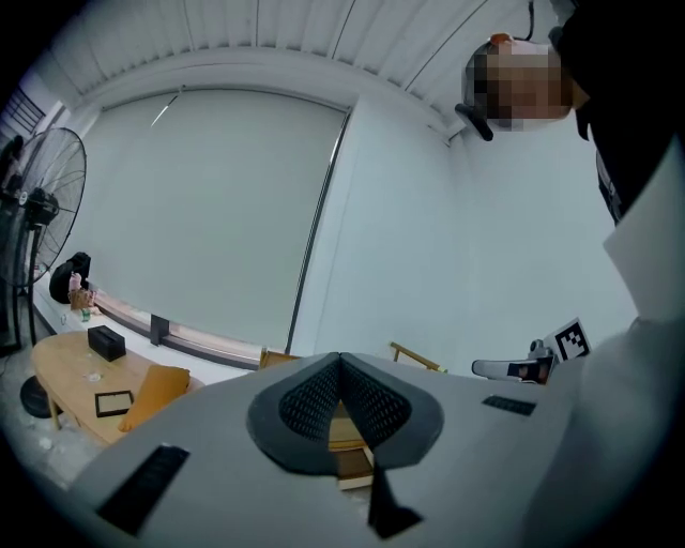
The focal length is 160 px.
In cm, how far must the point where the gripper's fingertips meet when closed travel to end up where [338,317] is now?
70.1

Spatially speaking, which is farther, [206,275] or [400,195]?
[400,195]

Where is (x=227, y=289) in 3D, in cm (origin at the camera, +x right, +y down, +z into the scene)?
(-63.3, 8.8, 79.4)

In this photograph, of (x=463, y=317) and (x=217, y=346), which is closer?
(x=217, y=346)

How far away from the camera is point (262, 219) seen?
0.87 meters

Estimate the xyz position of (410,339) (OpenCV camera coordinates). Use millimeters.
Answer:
(427, 407, 907)

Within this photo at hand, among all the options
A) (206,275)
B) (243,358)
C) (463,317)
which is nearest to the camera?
(206,275)

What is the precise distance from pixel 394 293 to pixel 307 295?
1.582 feet

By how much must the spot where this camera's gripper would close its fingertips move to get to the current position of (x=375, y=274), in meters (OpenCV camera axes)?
(0.177, -0.049, 0.749)

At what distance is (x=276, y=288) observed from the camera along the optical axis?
87.9 cm

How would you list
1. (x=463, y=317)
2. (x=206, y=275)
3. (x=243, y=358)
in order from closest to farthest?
(x=206, y=275) < (x=243, y=358) < (x=463, y=317)

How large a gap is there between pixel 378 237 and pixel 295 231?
1.578ft

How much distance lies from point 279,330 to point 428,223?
1.17 m

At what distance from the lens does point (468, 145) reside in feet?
3.41

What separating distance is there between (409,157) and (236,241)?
1.31 meters

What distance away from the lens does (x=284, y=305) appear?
2.915 feet

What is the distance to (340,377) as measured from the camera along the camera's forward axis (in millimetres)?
99

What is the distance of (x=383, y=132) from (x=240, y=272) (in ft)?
4.51

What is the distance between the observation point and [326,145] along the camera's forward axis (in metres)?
1.01

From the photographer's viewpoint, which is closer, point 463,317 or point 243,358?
point 243,358

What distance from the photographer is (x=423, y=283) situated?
0.95 metres

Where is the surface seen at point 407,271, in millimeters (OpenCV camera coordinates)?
(395, -15, 921)

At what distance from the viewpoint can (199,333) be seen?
796 mm

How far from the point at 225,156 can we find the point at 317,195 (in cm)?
69.4

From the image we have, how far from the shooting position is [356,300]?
2.697 ft

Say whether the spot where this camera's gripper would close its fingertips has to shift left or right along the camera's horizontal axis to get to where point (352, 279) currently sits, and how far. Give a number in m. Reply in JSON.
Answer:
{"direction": "right", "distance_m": 0.052}

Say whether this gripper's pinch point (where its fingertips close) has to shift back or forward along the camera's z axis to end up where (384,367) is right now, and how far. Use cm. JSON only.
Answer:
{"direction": "back", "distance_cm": 2.7}
